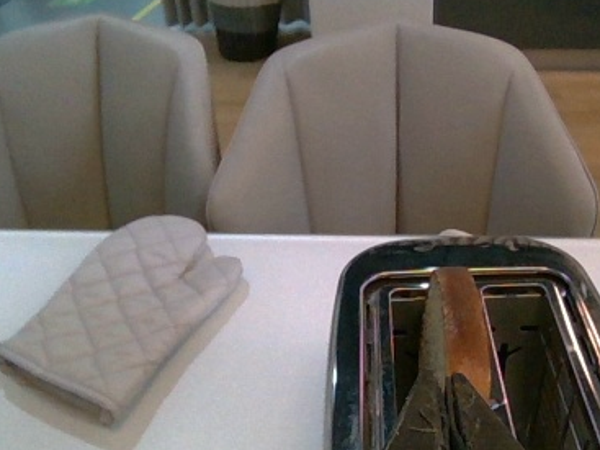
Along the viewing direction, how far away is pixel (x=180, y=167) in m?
0.906 m

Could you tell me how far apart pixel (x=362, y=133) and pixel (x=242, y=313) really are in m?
0.337 m

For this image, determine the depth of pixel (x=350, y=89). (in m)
0.871 m

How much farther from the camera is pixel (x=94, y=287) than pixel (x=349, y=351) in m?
0.331 m

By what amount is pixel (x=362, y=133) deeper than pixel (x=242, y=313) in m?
0.221 m

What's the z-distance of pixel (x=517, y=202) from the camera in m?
0.833 m

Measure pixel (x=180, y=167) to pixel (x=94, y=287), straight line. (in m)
0.283 m

